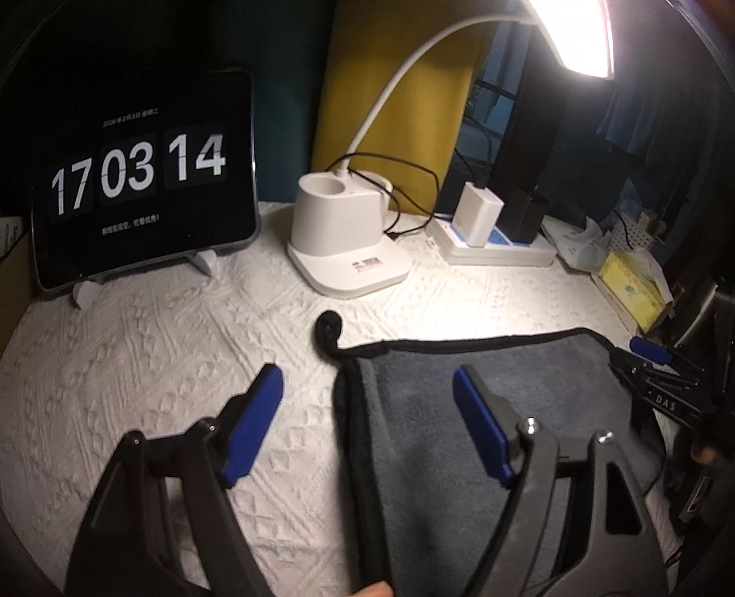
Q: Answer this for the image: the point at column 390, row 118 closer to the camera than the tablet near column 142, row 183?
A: No.
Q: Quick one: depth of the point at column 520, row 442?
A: 6.7 cm.
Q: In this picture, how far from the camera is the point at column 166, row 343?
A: 16.0 cm.
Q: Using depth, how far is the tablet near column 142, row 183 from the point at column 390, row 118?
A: 23.7 cm.
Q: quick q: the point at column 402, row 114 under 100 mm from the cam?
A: No.
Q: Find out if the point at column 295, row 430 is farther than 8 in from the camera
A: No.
